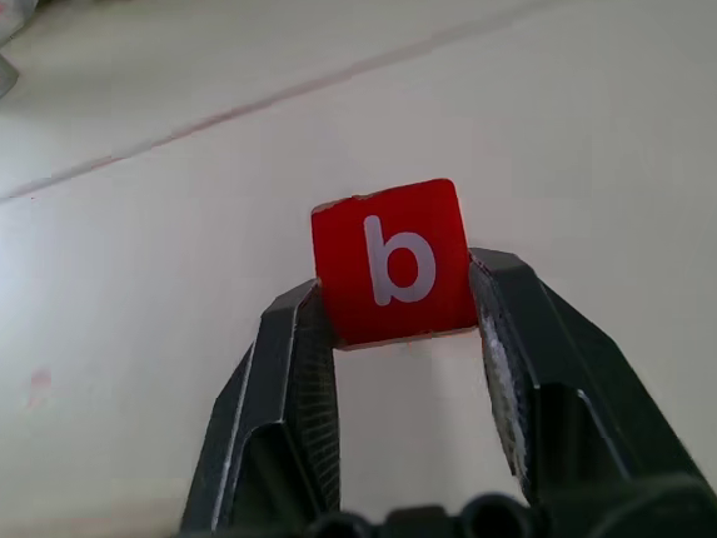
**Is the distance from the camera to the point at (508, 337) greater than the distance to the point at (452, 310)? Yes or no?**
No.

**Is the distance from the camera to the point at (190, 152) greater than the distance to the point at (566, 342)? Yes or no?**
Yes.

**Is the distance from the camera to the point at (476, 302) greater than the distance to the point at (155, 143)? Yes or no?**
No.

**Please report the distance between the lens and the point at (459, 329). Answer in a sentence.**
From where the picture was taken, the point at (459, 329) is about 9.9 cm away.

